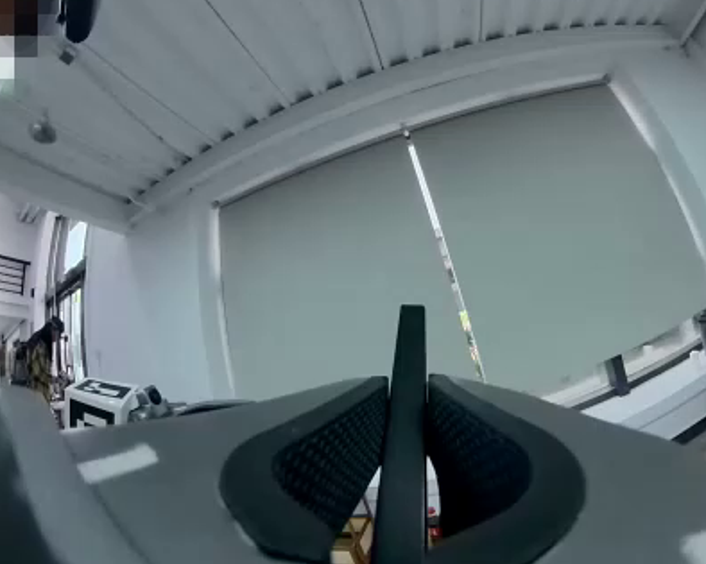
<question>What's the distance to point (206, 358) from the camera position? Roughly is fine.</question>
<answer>That's 1.9 m.</answer>
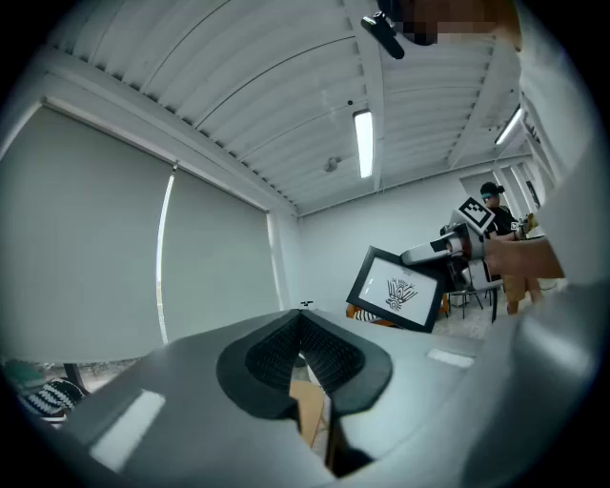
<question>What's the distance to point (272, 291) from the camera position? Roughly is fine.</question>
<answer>That's 2.3 m.</answer>
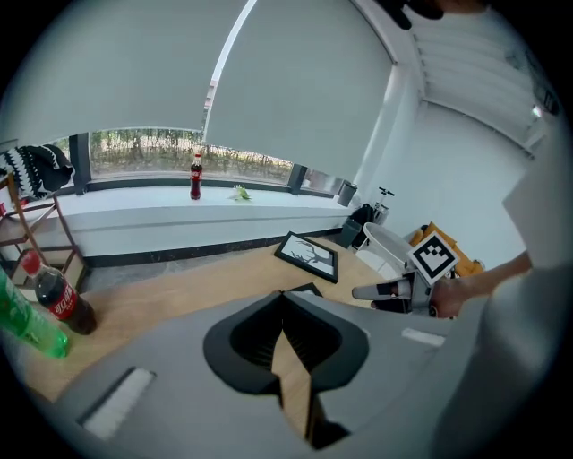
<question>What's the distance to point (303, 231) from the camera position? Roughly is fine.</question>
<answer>That's 1.3 m.</answer>
